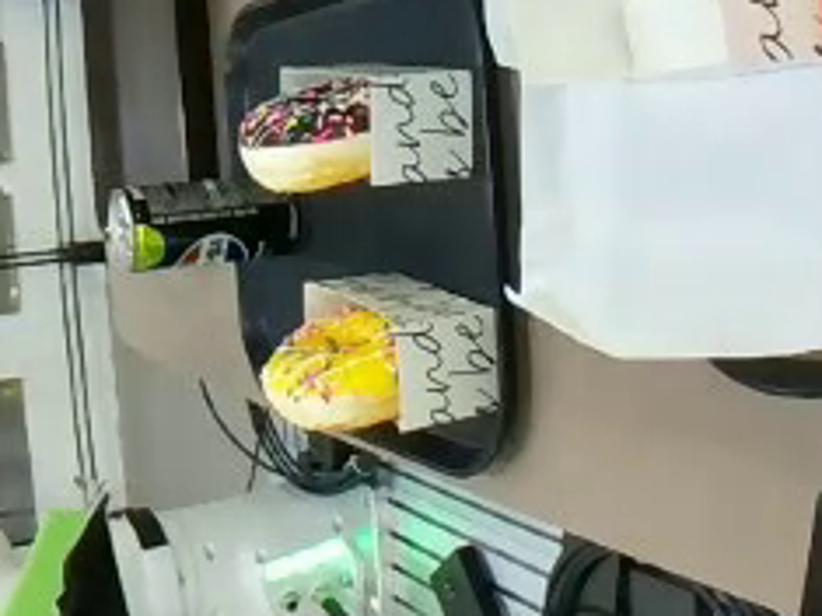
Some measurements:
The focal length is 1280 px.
Width-wise, the yellow donut @ (330,379) comes in at 5 cm.
In camera coordinates, the yellow donut @ (330,379) has a depth of 59 cm.
